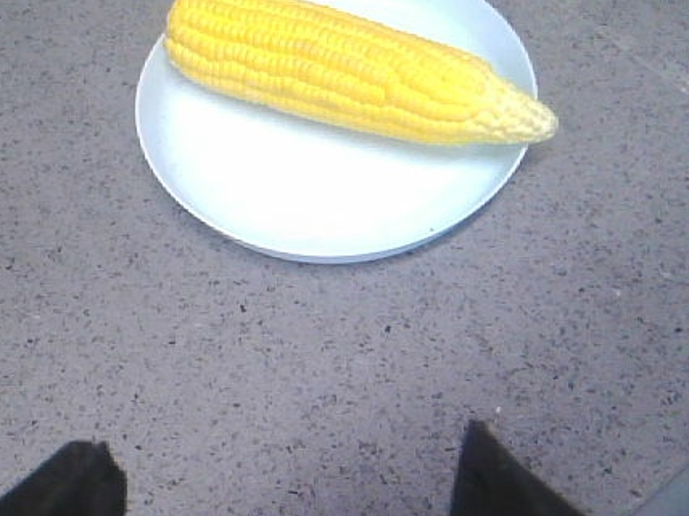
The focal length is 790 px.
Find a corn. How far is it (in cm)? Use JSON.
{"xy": [314, 61], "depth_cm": 34.1}
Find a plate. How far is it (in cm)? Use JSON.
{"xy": [305, 190], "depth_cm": 35.8}
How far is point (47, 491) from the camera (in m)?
0.10
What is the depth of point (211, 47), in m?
0.36
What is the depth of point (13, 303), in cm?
34.3
